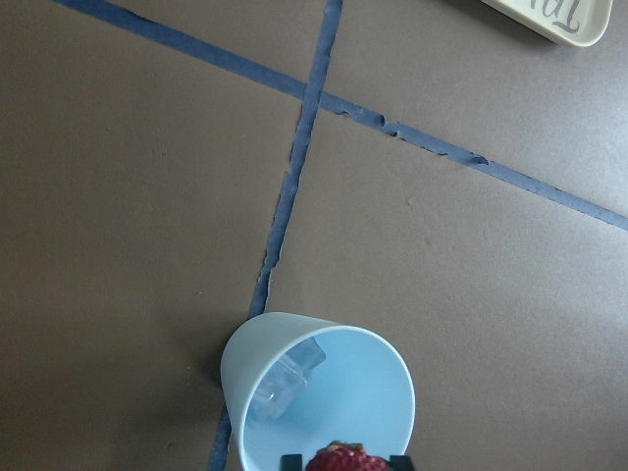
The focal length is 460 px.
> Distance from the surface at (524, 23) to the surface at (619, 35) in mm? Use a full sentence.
The vector from the surface at (619, 35) to the surface at (524, 23) has a length of 111 millimeters.
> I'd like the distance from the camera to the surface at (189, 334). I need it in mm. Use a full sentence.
By my estimate, the surface at (189, 334) is 240 millimeters from the camera.
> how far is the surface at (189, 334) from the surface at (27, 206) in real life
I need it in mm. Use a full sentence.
The 3D distance between the surface at (27, 206) and the surface at (189, 334) comes to 98 millimeters.
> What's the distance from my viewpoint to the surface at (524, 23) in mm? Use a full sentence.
The surface at (524, 23) is at a depth of 314 millimeters.
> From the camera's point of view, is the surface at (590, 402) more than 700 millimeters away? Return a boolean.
False
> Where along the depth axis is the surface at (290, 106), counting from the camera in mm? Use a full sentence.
The depth at the surface at (290, 106) is 257 millimeters.
